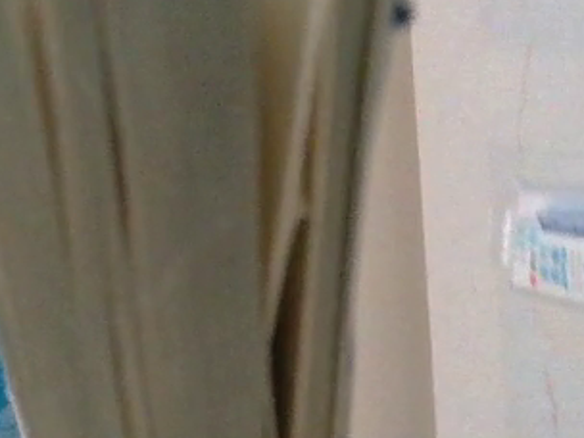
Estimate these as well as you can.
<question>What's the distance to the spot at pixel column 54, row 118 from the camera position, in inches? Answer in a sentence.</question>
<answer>The camera's distance to the spot at pixel column 54, row 118 comes out to 1.9 inches.</answer>
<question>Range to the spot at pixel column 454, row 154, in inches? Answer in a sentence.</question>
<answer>The spot at pixel column 454, row 154 appears at a camera distance of 29.4 inches.</answer>
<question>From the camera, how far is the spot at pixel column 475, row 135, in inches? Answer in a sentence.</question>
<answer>The camera sees the spot at pixel column 475, row 135 at a depth of 27.9 inches.</answer>
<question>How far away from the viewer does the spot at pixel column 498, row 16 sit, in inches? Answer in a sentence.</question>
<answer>The estimated depth of the spot at pixel column 498, row 16 from the camera is 26.6 inches.</answer>
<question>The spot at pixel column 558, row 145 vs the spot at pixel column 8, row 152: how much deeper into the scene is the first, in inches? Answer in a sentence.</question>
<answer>The front-to-back separation from the spot at pixel column 8, row 152 back to the spot at pixel column 558, row 145 is 21.4 inches.</answer>
